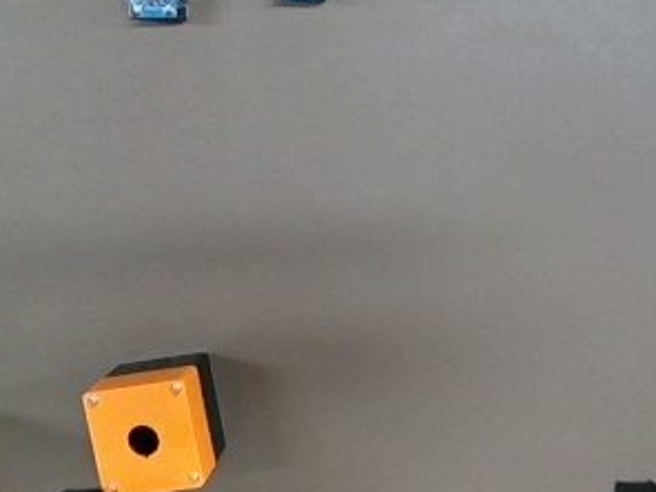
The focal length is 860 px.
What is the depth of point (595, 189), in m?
0.618
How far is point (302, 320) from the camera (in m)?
0.635
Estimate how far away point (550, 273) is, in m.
0.626
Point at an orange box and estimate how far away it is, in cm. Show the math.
Location: (156, 428)
Opposite edges: (91, 441), (215, 421)
Span in the image = √((215 - 91)² + (441 - 421)²) = 126 px
Physical span ≈ 8.4 cm
Distance = focal length × physical span / span in the image = 860 × 8.4 / 126 = 57.3 cm
